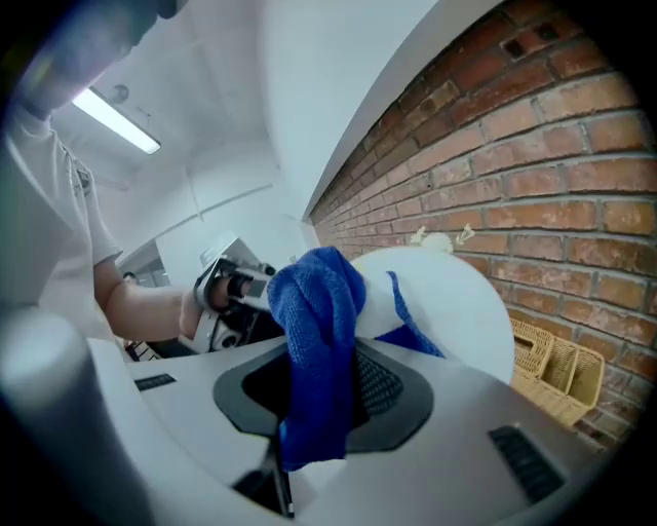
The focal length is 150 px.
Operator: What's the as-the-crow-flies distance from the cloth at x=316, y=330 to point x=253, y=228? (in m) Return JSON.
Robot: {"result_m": 2.37}
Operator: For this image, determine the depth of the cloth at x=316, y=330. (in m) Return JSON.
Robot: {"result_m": 0.08}
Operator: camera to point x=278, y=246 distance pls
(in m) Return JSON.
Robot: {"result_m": 2.23}
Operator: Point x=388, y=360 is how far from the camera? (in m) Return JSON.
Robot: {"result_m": 0.07}
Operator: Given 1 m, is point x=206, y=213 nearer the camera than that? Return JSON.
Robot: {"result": false}
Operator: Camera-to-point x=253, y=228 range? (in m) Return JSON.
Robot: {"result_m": 2.14}
